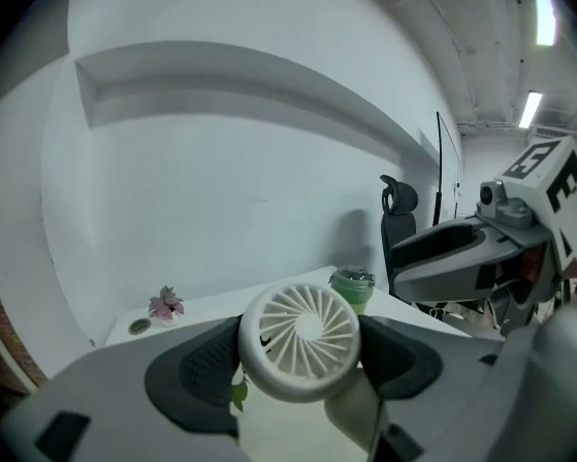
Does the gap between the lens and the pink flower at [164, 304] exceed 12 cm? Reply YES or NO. YES
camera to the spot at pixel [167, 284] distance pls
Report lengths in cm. 43.1 cm or so.
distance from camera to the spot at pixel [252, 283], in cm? Roughly 57.4 cm.
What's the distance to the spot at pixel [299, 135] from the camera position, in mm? 569 mm from the camera.
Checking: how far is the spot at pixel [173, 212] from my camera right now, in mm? Approximately 420 mm.
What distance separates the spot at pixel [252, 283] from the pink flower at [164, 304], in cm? roughly 32.2 cm
